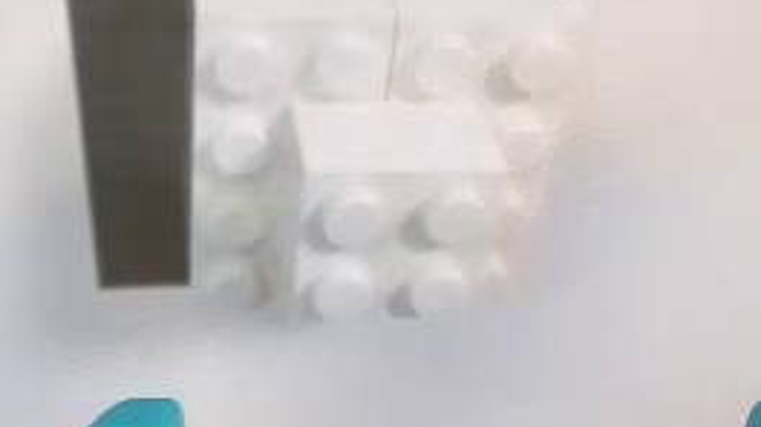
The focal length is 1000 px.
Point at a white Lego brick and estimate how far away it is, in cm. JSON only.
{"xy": [399, 186], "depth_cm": 7.5}
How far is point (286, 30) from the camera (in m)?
0.077
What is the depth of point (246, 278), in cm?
8.8
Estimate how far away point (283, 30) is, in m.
0.077
